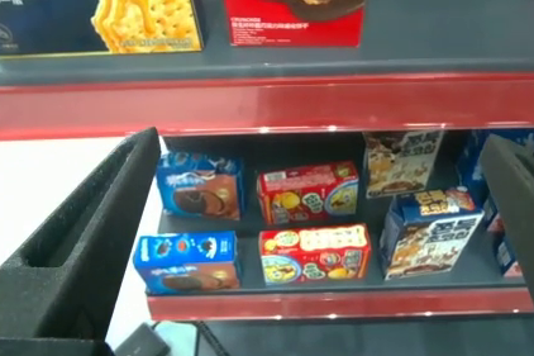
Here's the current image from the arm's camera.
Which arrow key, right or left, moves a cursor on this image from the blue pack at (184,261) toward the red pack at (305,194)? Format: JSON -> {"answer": "right"}
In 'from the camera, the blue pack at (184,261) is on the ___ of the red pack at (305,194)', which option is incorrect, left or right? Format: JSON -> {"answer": "right"}
